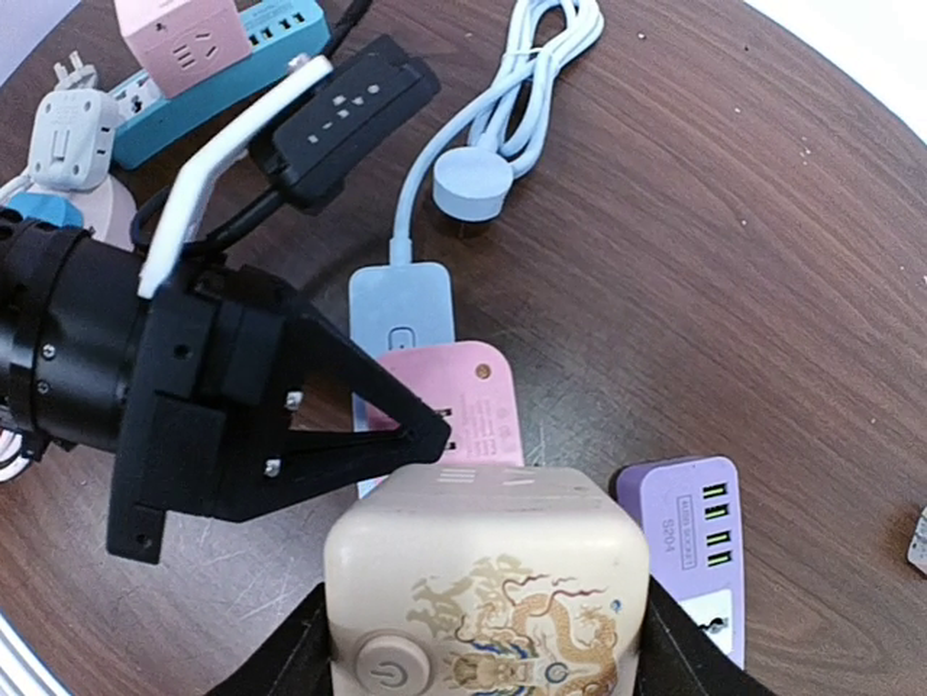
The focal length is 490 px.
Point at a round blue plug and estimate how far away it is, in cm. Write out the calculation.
Position in the image: (470, 189)
Endpoints: (433, 167), (504, 198)
Size in pixels = sqrt((504 - 433)**2 + (198 - 167)**2) = 77 px
Real size ~ 3.5 cm
Distance from the camera = focal length * real size / size in pixels = 490 * 3.5 / 77 = 22.3 cm
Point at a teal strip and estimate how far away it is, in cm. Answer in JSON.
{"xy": [220, 87], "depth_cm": 24.1}
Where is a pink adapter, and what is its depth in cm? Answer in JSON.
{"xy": [478, 415], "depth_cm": 17.9}
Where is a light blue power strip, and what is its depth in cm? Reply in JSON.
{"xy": [403, 306], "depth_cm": 20.6}
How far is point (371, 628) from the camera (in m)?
0.07
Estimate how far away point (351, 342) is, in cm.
13.4
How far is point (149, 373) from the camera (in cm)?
8.1
